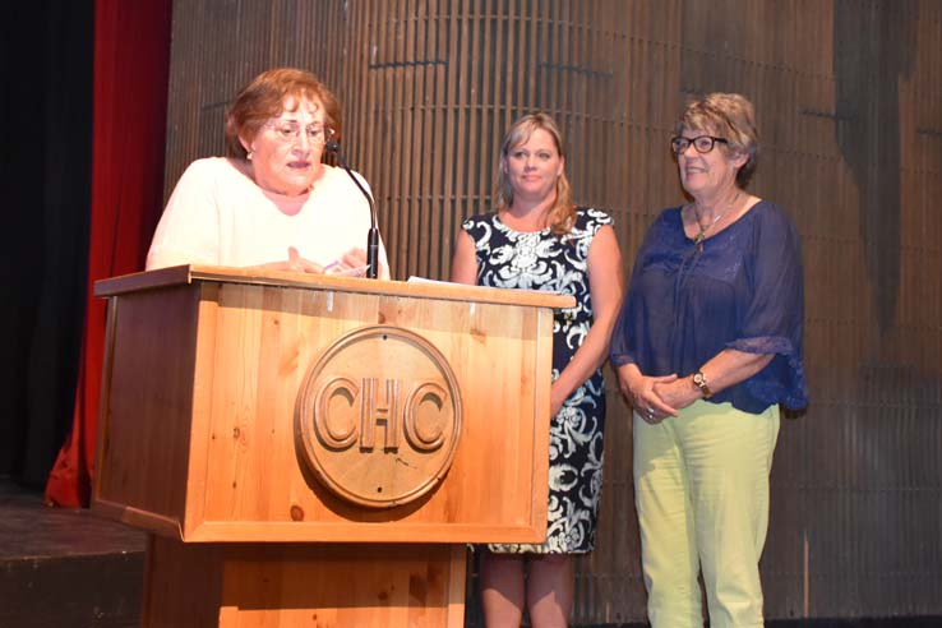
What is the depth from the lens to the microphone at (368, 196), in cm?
206.1
